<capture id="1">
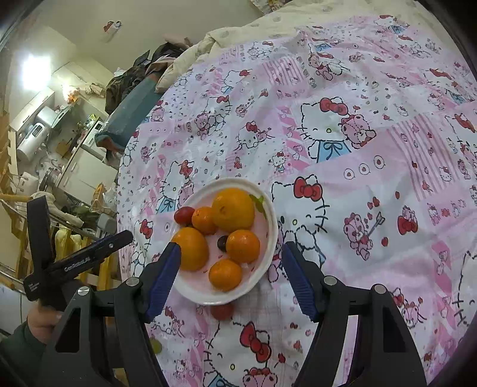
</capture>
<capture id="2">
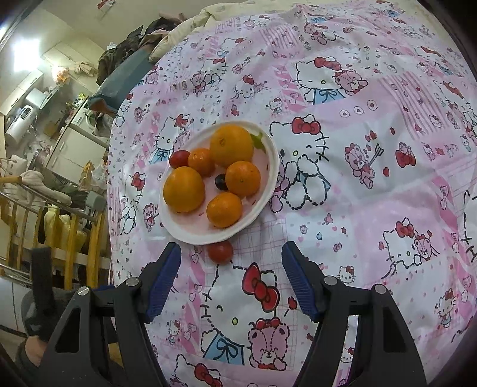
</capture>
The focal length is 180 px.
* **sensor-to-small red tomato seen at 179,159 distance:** 28 centimeters.
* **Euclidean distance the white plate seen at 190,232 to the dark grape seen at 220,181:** 8 centimeters.
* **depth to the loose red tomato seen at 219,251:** 20 centimeters.
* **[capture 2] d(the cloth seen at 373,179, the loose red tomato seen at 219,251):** 19 centimeters.
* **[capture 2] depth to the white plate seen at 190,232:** 24 centimeters.
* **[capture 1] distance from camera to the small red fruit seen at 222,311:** 20 centimeters.
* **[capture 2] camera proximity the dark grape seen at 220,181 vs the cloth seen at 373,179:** The cloth.
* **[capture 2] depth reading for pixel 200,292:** 21 centimeters.
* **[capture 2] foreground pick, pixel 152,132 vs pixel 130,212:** Pixel 130,212.
